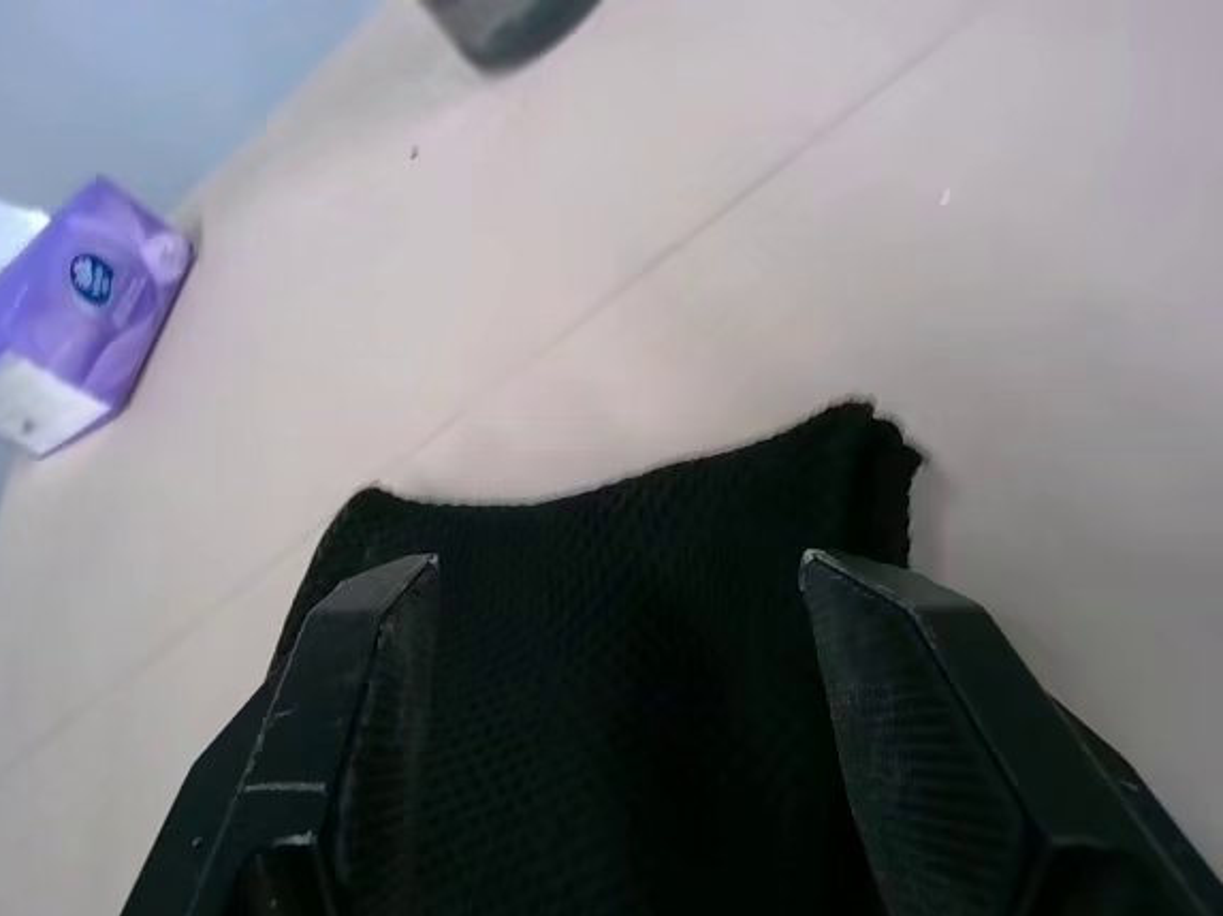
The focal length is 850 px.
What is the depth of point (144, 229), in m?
0.469
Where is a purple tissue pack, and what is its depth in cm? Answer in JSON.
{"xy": [67, 321], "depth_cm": 42.8}
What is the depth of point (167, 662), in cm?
28.9
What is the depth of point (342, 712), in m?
0.066
